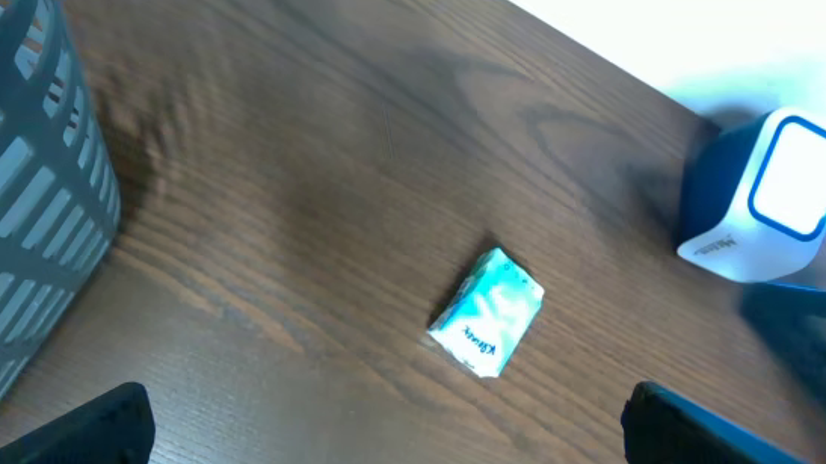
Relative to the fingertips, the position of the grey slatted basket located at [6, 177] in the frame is higher.
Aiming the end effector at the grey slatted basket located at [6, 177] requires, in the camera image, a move up.
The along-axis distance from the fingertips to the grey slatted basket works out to 10.4 centimeters.
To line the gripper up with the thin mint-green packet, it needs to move 6.4 centimeters to the right.
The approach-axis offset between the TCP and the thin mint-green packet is 19.7 centimeters.
